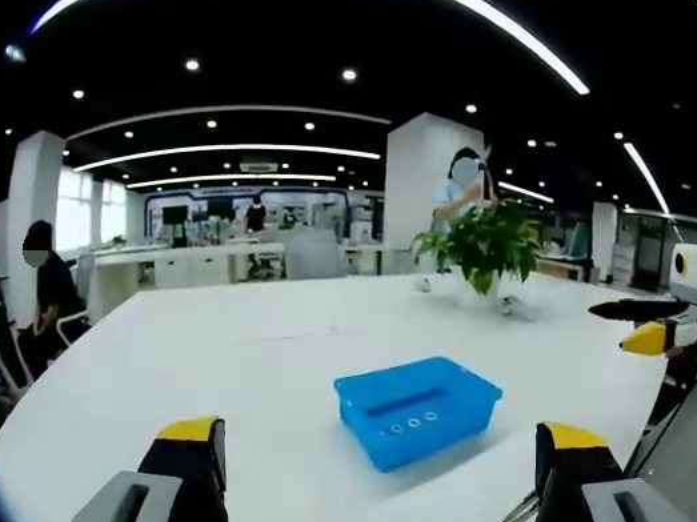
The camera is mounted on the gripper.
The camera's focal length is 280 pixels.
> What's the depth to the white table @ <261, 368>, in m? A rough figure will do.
I'd say 0.43 meters.
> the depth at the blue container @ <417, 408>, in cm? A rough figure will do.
32 centimeters.
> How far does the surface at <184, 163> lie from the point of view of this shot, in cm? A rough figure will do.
Looks like 474 centimeters.
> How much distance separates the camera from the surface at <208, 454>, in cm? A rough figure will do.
Around 6 centimeters.
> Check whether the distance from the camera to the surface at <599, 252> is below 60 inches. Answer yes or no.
no
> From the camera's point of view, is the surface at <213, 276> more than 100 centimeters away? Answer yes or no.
yes
